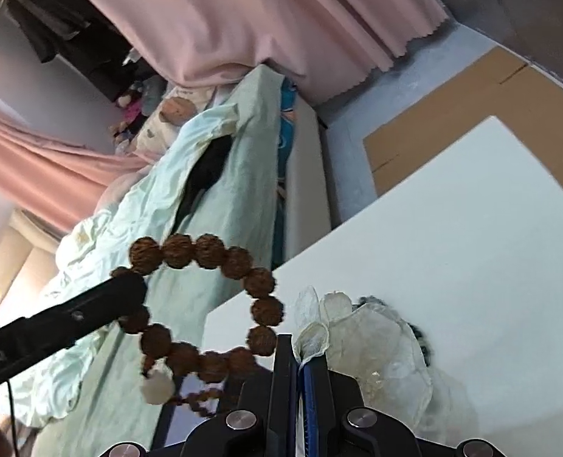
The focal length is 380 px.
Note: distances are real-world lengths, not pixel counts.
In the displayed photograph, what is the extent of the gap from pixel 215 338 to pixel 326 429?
0.409 m

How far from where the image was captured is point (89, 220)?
1.531m

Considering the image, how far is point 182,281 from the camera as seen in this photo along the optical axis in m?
0.689

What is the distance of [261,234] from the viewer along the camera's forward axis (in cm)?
75.9

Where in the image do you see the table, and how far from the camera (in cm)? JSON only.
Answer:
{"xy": [502, 257], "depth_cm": 22.7}

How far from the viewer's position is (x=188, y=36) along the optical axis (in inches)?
57.33

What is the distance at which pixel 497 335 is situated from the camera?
0.199m

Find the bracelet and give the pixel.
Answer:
(222, 312)

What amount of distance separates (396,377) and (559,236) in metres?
0.165

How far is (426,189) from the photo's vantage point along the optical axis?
1.084 feet

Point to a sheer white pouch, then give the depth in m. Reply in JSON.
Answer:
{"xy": [374, 355], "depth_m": 0.126}

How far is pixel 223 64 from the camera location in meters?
1.559

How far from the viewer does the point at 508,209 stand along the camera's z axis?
243 millimetres

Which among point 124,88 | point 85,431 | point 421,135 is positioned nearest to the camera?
point 85,431

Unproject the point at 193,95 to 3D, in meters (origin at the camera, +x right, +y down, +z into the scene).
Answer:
(-0.454, -0.683, 1.805)

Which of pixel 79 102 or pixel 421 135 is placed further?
pixel 79 102

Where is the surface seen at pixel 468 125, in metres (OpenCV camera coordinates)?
(0.564, -0.321, 1.011)

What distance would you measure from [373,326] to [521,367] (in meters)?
0.122

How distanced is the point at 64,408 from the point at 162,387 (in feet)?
3.164

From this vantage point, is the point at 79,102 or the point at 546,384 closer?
the point at 546,384

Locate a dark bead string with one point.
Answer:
[417,333]
